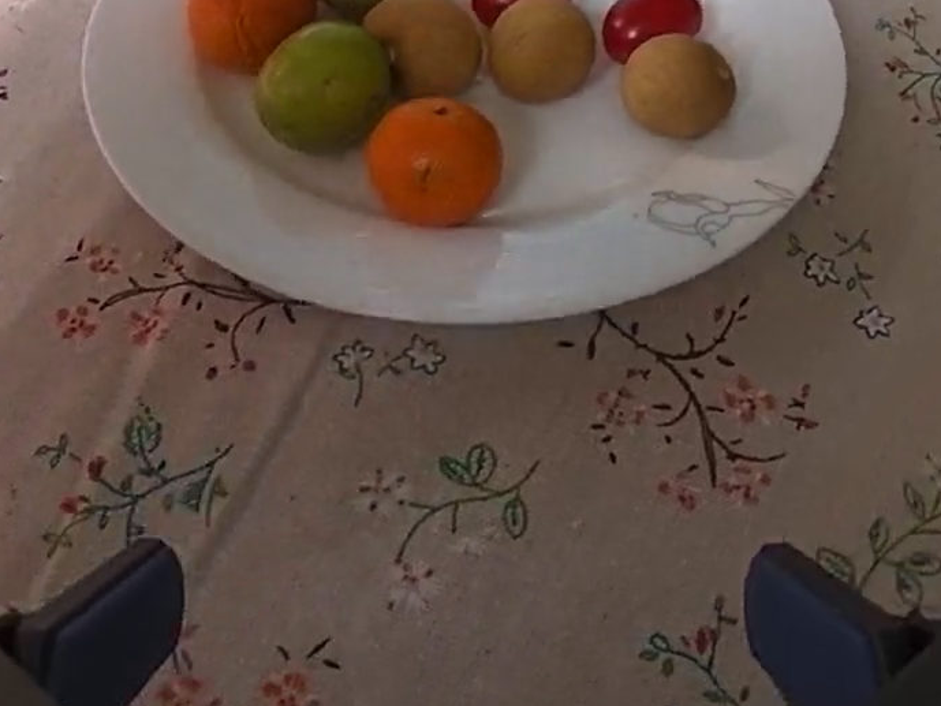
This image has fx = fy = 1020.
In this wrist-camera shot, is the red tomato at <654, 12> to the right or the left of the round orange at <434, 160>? Right.
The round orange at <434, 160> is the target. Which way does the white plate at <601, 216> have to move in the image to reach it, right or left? Left.
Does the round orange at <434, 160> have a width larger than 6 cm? No.
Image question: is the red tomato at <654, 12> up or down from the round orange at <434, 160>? Up.
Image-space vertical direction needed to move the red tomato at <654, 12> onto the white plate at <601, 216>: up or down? Down.
